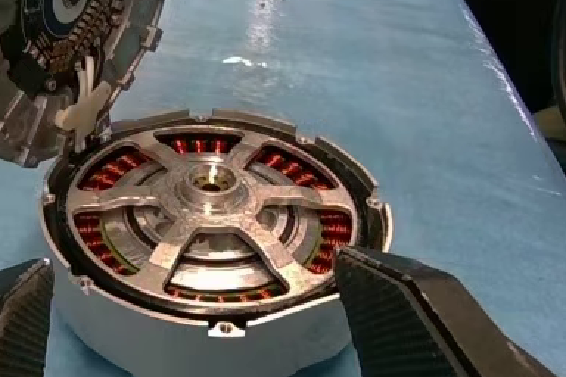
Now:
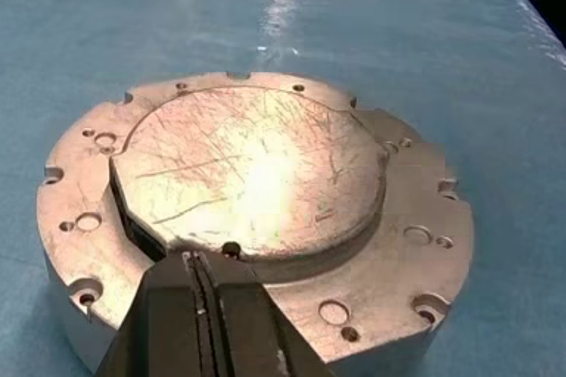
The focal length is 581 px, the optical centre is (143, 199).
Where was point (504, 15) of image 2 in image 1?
[444, 23]
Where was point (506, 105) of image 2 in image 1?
[433, 108]
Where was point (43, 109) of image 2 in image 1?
hidden
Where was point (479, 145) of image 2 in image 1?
[403, 146]
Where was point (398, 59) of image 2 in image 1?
[340, 67]
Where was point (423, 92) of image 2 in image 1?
[359, 97]
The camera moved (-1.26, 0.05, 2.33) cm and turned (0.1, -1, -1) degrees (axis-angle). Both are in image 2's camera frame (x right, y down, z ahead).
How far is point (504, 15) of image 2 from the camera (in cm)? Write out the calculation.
Same point in image 1: (444, 23)
Lens distortion: too large to triangulate
Estimated depth ≈ 32.2 cm
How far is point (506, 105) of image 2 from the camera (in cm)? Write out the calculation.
Same point in image 1: (433, 108)
Lens distortion: small
With the camera's turn undone = (433, 108) rotated by (-0.1, 1, 1) degrees = (447, 113)
Disparity in x = 447 - 506 = -59 px
Pixels from centre = 447 - 143 = 304 px
Depth = (focal length · move right - pixels from centre · move ahead) / disparity = (581 · (-1.26) - 304 · 2.33) / (-59) = (-732.06 - 708.32) / (-59) = -1440.38 / (-59) = 24.4 cm
